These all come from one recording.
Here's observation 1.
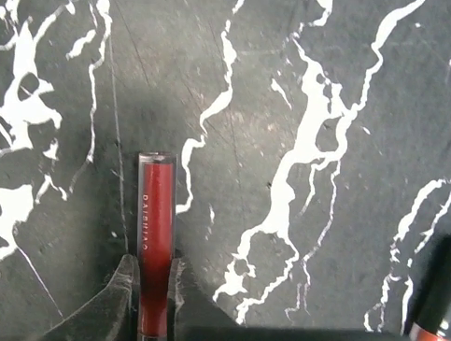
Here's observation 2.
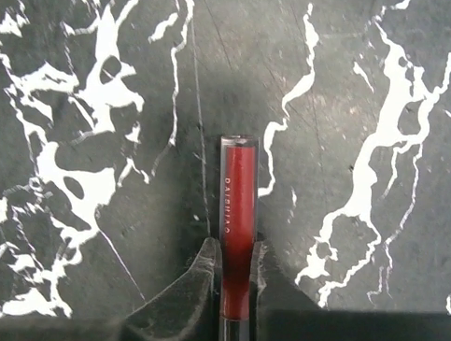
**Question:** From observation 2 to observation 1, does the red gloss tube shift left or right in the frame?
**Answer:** left

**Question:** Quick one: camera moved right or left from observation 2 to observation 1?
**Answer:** right

